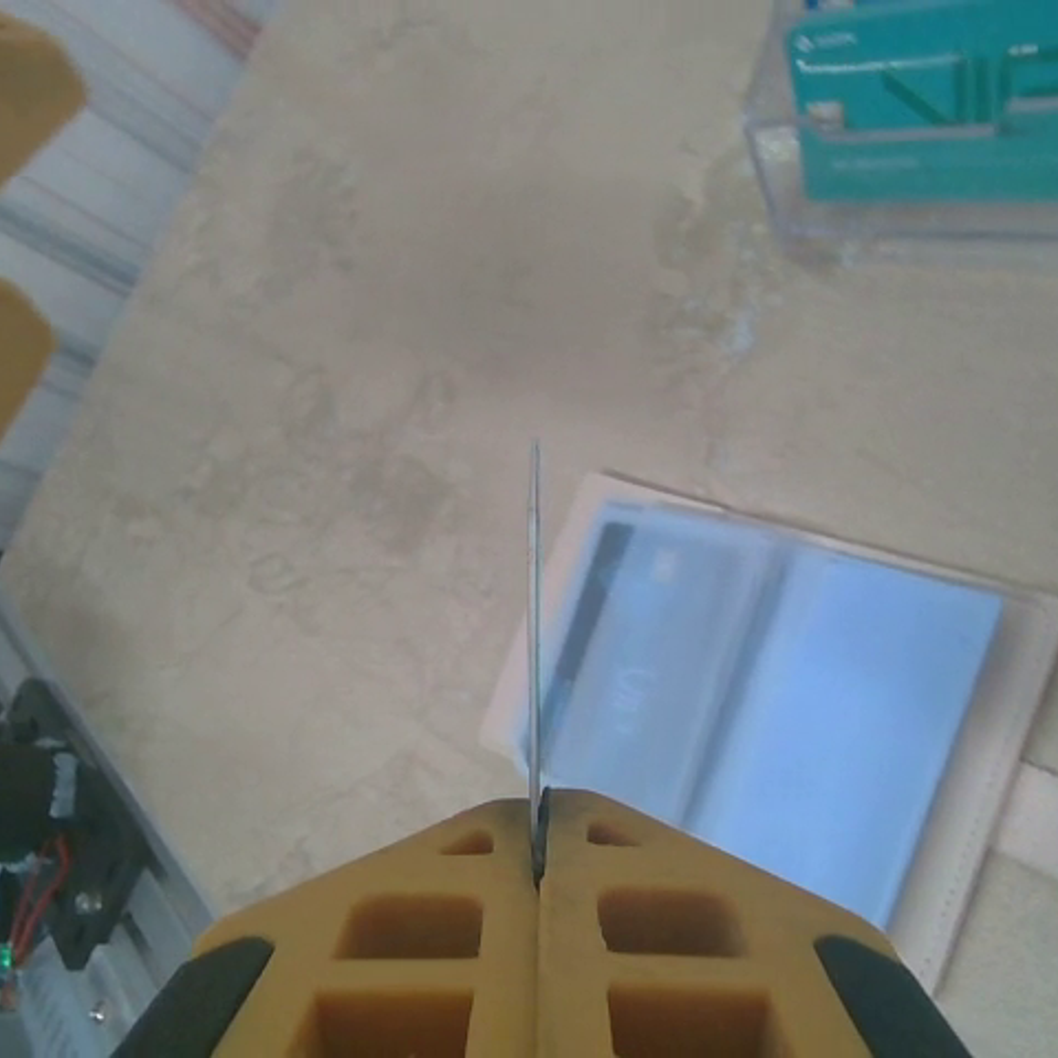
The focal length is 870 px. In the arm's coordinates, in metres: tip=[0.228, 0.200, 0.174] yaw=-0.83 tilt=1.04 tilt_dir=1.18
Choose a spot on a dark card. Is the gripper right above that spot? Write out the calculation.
Dark card: pixel (629, 640)
Spot straight below the gripper: (932, 880)
Offset right in the picture: about -0.080 m
Offset up in the picture: about 0.074 m
Picture right, in the arm's axes = (cos(yaw), sin(yaw)) = (cos(-0.83), sin(-0.83)) = (0.675, -0.738)
Picture up, in the arm's axes = (-sin(yaw), cos(yaw)) = (0.738, 0.675)
Move = offset right * picture right + offset up * picture up = -0.080 * (0.675, -0.738) + 0.074 * (0.738, 0.675) = (0.001, 0.109) m
Target = tip + move = (0.228, 0.200) + (0.001, 0.109) = (0.229, 0.309) m
Distance to move = sqrt(0.001^2 + 0.109^2) = 0.109 m
Lined up (within 0.02 m)? 0.109 >= 0.02, so no
